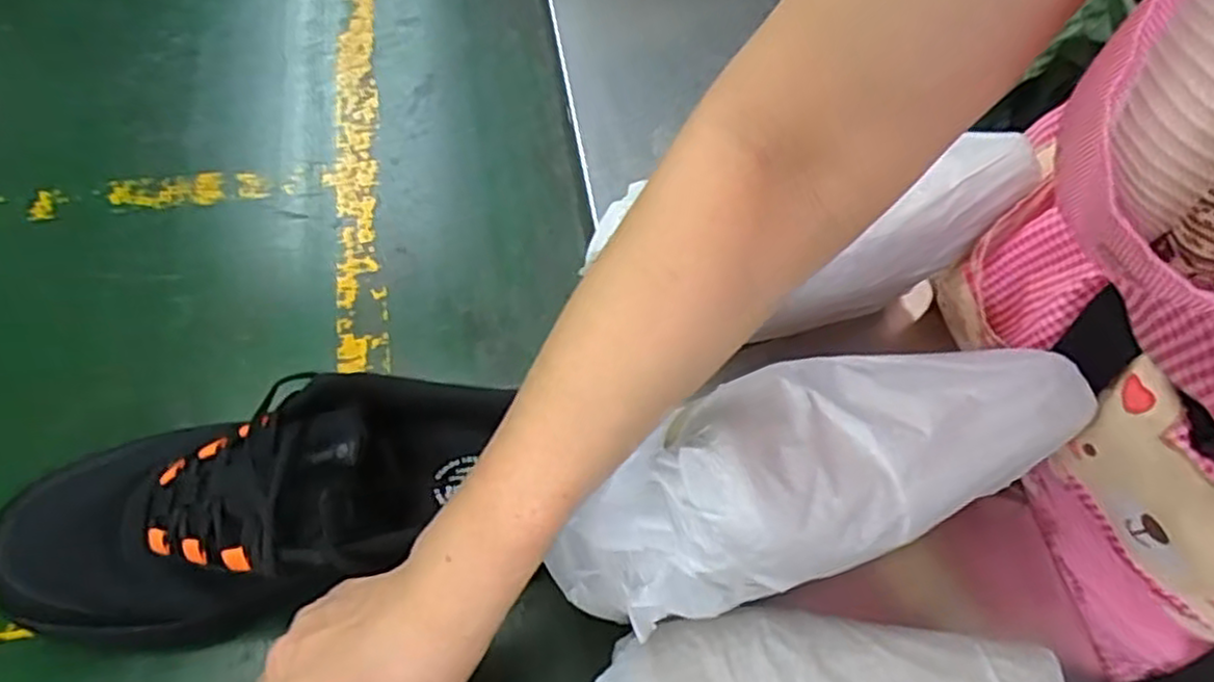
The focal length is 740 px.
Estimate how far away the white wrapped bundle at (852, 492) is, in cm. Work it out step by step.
Edge pixels: (550, 576), (1068, 360)
Physical span ≈ 26.5 cm
Span in pixels = √((1068 - 550)² + (576 - 360)²) = 561 px
Depth = focal length × physical span / span in pixels = 740 × 26.5 / 561 = 35.0 cm
